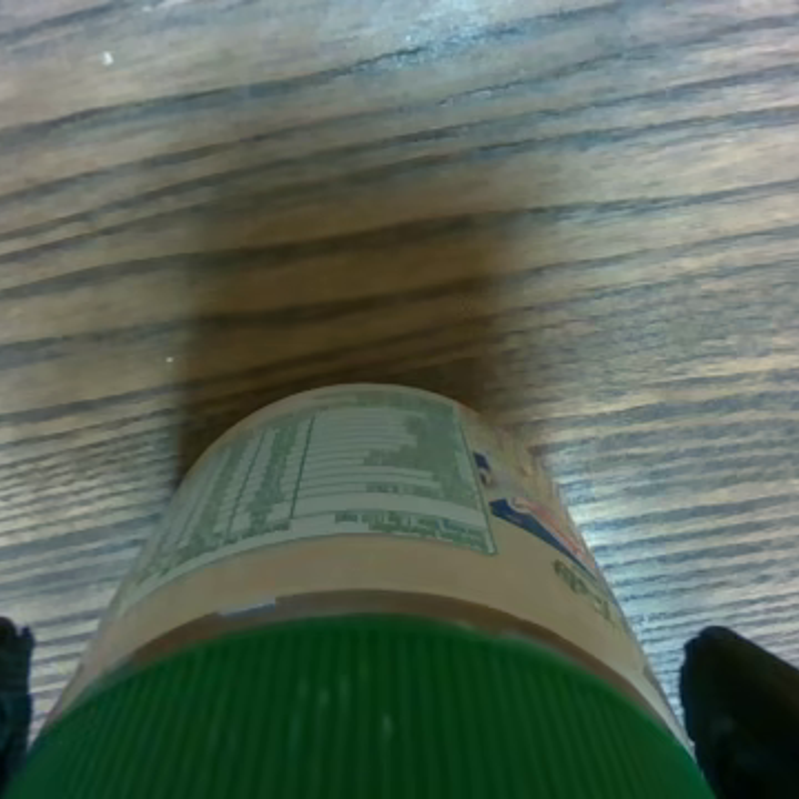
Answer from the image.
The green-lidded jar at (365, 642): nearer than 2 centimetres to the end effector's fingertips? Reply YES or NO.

NO.

